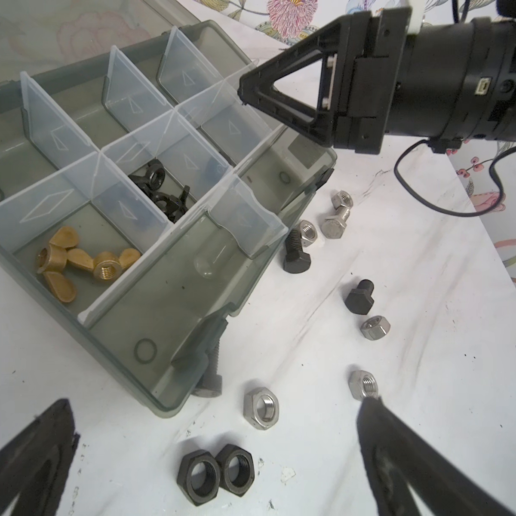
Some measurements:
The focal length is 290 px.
| the silver nut at <260, 396> left or right of hand | Right |
| the black bolt at <297, 259> lateral side | Right |
| distance camera to the black bolt at <297, 259> | 27 cm |
| the silver nut at <260, 396> depth estimate | 22 cm |
